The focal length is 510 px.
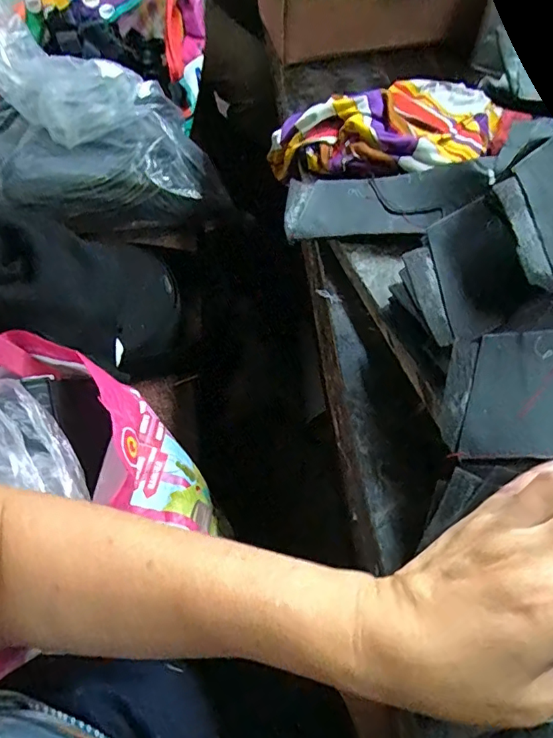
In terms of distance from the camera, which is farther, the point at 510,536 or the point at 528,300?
the point at 528,300

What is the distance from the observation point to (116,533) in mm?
271

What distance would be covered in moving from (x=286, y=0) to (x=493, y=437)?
57.4 cm

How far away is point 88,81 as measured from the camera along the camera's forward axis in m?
0.72

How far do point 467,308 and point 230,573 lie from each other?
8.35 inches

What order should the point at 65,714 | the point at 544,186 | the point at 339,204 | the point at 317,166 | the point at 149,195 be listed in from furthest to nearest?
the point at 149,195 → the point at 317,166 → the point at 339,204 → the point at 65,714 → the point at 544,186

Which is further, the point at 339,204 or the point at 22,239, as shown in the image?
the point at 22,239

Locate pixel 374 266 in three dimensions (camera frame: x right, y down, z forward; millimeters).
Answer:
(81, -85, 422)

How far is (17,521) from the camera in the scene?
26.7cm

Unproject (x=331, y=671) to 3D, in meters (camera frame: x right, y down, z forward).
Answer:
(0.025, 0.136, 0.230)

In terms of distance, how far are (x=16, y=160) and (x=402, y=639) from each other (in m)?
0.77

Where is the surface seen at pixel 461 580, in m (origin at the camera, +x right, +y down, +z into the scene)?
(0.084, 0.095, 0.230)

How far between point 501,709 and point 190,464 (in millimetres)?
357

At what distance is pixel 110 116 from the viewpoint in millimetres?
747

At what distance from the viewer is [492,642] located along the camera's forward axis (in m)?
0.21

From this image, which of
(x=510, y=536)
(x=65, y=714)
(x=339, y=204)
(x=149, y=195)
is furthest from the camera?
(x=149, y=195)

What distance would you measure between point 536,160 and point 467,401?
0.487 ft

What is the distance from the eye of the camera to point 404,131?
1.630 ft

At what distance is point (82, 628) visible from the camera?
0.852 feet

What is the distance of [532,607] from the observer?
209 mm

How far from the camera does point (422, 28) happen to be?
2.217ft

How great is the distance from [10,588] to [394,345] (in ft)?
0.95

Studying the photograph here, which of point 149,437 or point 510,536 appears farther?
point 149,437
